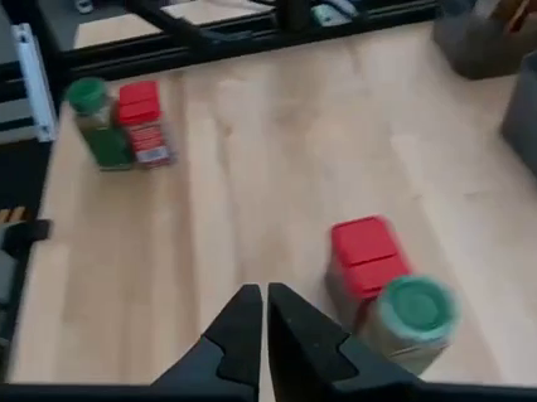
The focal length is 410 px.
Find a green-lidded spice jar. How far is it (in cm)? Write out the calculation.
Location: (90, 100)
Edge pixels: (82, 78), (117, 169)
Span in the image = √((117 - 82)² + (169 - 78)²) = 97 px
Actual span ≈ 11.0 cm
Distance from the camera = focal length · actual span / span in the image = 410 · 11.0 / 97 = 46.5 cm
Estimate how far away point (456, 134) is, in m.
0.460
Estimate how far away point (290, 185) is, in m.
0.454
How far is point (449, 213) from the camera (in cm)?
40.5
